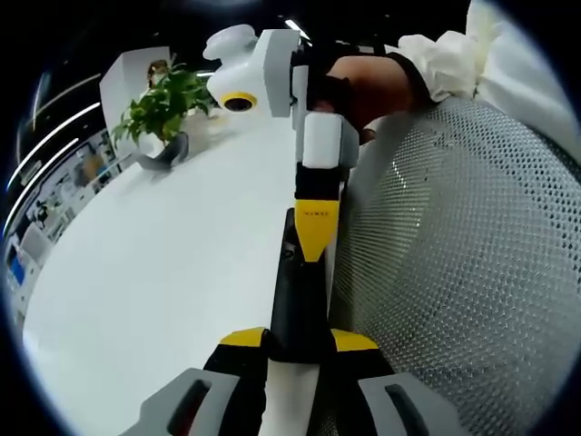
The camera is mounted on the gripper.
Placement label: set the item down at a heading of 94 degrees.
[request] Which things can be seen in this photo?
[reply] A white surface, a green plant in a pot, a grey perforated surface, a person's hand and gripper devices with yellow tips can be seen.
[request] how far away is the spot at 298,292 from the camera in this shot
(Unit: millimeters) Number only.
[reply] 121
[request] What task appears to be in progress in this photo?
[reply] Gripper devices appear to be handling a dark, elongated object.
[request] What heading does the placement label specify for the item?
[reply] 94 degrees
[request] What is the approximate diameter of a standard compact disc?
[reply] A standard compact disc is approximately 12 centimetres in diameter.
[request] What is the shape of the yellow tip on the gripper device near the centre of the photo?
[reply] It is a wedge that tapers downward to a narrow end.
[request] Depth comparison between the potted plant at 163,104 and the white table at 154,263: which is farther?
[reply] potted plant
